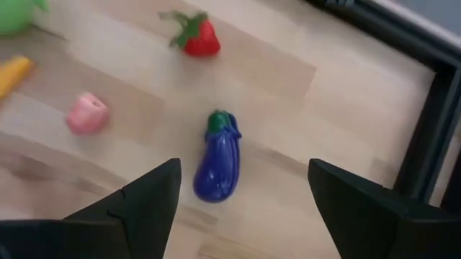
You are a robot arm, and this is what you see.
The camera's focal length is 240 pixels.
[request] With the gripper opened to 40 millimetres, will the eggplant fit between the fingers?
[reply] yes
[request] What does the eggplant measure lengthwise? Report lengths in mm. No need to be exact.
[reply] 73
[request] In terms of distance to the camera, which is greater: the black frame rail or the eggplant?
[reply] black frame rail
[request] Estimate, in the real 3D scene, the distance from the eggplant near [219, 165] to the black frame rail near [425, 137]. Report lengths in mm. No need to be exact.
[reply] 196
